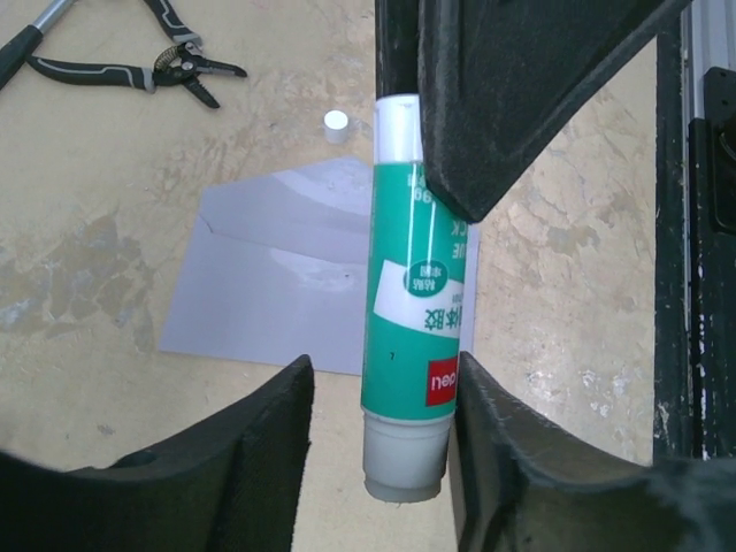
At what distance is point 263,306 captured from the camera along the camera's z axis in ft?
1.20

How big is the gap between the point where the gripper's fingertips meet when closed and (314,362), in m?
0.21

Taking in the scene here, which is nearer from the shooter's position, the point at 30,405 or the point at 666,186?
the point at 30,405

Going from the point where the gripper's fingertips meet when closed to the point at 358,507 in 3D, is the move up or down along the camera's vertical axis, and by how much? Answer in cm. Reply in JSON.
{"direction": "down", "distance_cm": 12.3}

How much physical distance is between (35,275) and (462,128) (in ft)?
1.25

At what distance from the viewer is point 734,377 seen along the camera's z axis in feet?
1.18

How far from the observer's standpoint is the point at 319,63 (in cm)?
46.5

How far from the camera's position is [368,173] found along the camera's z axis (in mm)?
390

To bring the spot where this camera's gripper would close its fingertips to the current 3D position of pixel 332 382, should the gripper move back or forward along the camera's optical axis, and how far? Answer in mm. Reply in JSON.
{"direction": "forward", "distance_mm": 200}

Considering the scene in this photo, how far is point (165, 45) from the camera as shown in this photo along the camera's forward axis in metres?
0.46

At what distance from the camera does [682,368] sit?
0.36 meters

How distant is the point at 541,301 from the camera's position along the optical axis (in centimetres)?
38.1

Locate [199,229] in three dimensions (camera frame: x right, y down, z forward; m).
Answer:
(-0.127, -0.035, 0.389)

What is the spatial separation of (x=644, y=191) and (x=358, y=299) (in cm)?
28.4

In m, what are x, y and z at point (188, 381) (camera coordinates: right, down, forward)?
(-0.120, 0.071, 0.344)

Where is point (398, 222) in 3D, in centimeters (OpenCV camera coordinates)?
(0.6, -0.9, 8.8)

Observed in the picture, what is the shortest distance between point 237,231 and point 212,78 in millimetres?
158

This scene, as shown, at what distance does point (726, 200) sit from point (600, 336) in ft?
0.62

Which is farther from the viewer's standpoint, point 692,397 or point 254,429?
point 692,397

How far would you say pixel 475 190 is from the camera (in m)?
0.08

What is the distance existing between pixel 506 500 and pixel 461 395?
0.04m

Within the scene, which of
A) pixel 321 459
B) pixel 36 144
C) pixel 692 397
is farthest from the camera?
pixel 36 144

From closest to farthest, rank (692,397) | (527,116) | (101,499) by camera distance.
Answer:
(101,499)
(527,116)
(692,397)

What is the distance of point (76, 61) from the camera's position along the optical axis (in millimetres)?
447

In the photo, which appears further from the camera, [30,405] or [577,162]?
[577,162]

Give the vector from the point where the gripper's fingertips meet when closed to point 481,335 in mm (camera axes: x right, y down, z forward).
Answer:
(80, 19, 219)

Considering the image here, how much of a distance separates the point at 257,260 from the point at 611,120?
359 millimetres
